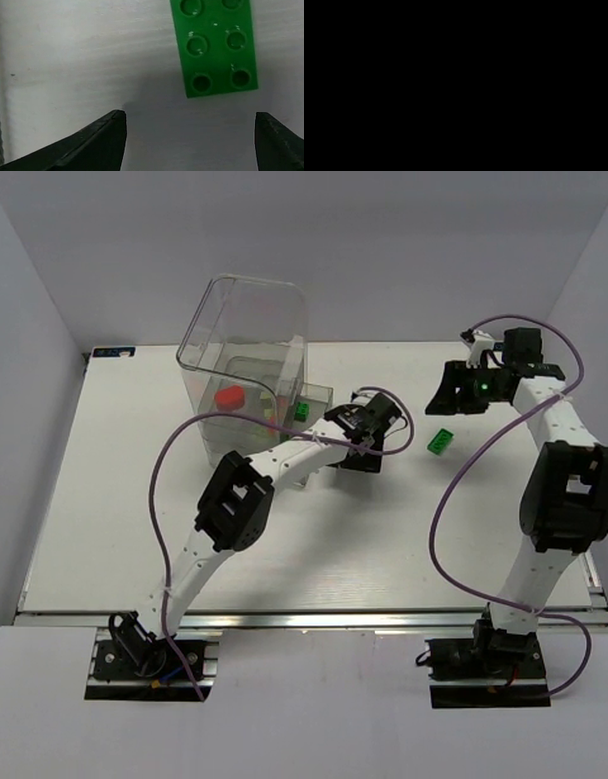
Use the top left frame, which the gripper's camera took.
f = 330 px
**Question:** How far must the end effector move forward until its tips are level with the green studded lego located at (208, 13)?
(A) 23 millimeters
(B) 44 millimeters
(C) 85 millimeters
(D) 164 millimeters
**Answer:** (A)

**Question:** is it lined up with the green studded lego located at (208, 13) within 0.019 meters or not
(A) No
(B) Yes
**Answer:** (A)

